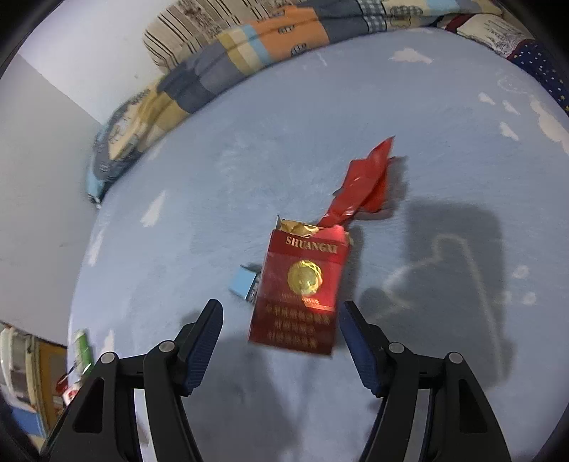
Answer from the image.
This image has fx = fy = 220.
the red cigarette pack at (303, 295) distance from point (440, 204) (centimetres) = 13
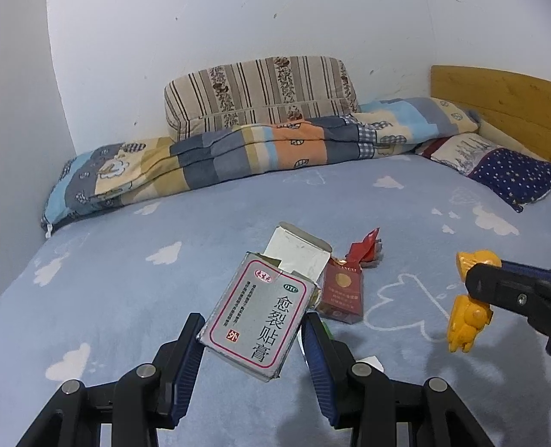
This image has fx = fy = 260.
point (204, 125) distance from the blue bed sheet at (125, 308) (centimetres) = 77
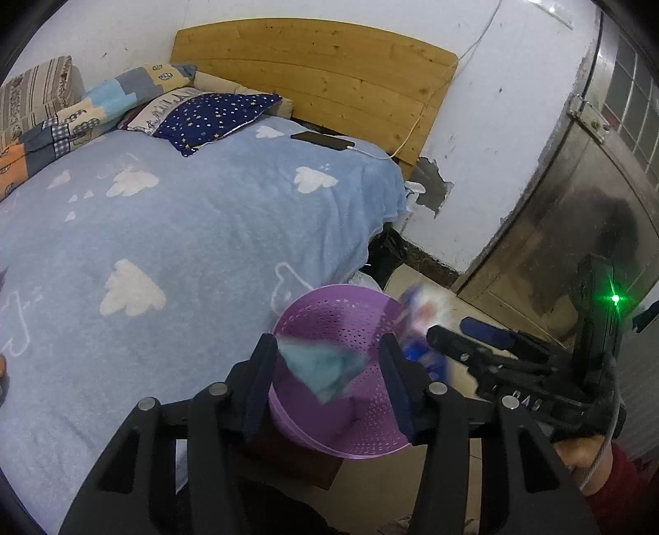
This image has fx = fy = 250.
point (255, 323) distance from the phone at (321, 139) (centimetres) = 52
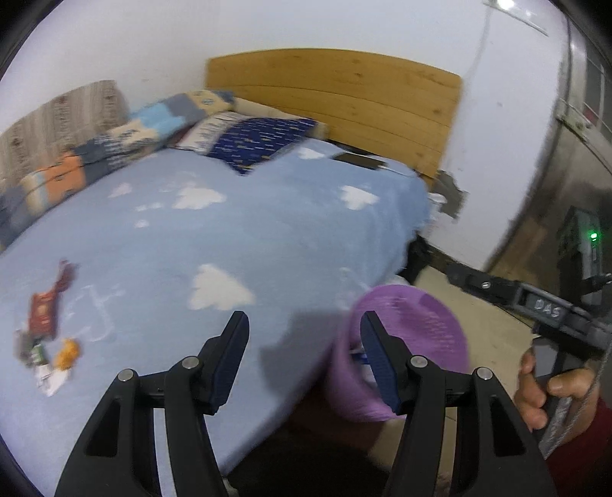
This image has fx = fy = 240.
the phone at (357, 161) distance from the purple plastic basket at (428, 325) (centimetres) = 51
